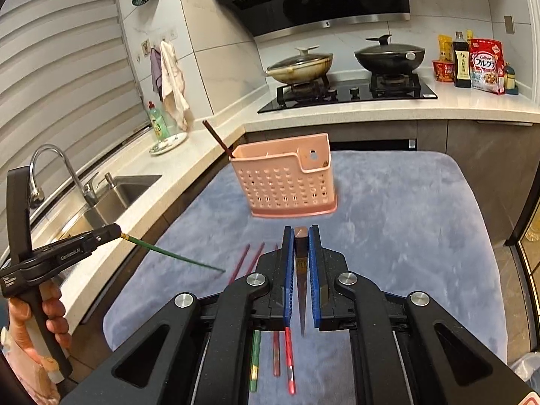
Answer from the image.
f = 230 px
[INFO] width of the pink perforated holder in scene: 182mm.
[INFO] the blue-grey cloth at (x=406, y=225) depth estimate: 390mm.
